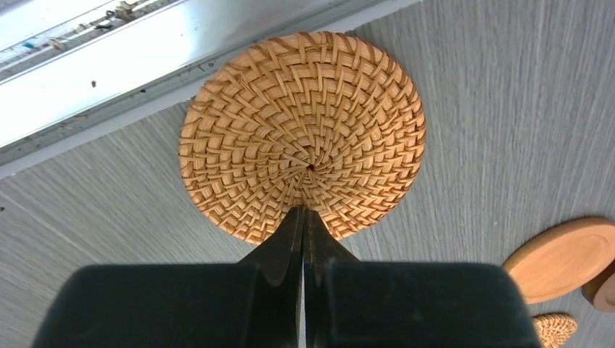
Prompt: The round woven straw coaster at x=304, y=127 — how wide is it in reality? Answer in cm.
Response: 7.1 cm

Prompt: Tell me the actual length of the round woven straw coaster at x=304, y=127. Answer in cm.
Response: 10.1 cm

